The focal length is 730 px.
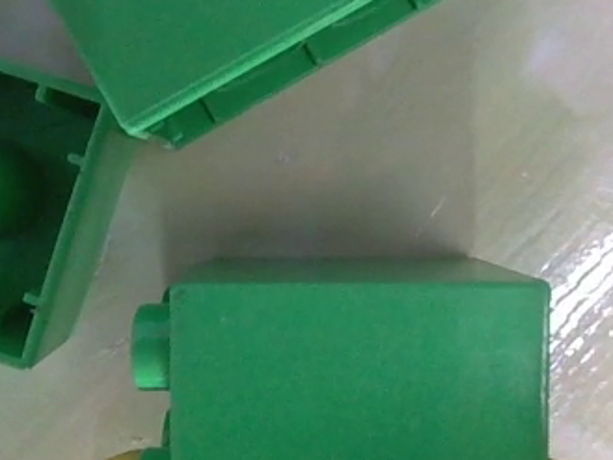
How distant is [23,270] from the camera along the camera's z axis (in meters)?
0.100

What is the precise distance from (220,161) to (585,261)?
5.5cm

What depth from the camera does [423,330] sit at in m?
0.074

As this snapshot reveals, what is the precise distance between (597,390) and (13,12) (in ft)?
0.327

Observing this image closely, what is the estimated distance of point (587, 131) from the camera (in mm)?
105

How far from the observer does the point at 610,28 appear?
0.105 meters

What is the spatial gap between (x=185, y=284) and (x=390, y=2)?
0.049 meters

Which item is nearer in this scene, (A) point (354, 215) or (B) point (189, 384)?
(B) point (189, 384)

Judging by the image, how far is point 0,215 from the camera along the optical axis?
8.4 cm

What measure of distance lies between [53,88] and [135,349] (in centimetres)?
3.0

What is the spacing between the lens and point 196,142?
10.3cm

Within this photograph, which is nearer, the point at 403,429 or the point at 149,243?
the point at 403,429

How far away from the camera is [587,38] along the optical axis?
0.343ft

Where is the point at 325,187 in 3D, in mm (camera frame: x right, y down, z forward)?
(3, -6, 104)

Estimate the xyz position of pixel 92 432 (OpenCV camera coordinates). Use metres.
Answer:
(-0.030, 0.029, 0.105)

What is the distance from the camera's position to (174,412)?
0.074 meters

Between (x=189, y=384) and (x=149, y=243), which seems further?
(x=149, y=243)

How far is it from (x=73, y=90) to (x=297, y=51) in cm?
3.1

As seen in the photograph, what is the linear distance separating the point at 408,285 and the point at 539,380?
0.055ft

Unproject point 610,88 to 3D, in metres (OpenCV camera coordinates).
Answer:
(0.044, -0.021, 0.105)

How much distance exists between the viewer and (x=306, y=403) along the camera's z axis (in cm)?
7.4
